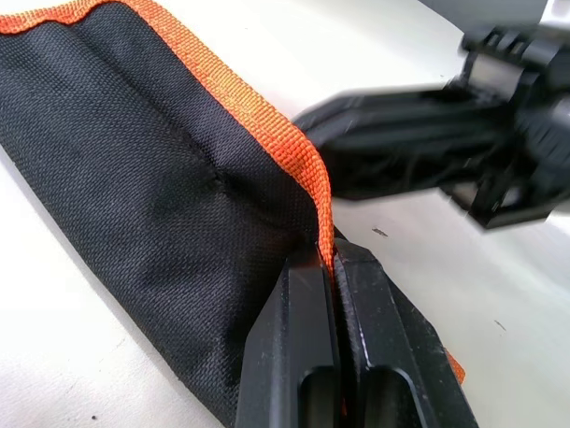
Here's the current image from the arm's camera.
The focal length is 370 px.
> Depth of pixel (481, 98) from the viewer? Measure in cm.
About 11.5 cm
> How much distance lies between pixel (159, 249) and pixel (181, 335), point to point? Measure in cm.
About 2.2 cm
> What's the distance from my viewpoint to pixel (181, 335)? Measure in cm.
About 8.5 cm
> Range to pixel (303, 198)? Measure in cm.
About 10.1 cm
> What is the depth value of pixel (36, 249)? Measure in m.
About 0.097 m
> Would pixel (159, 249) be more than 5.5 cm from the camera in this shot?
Yes
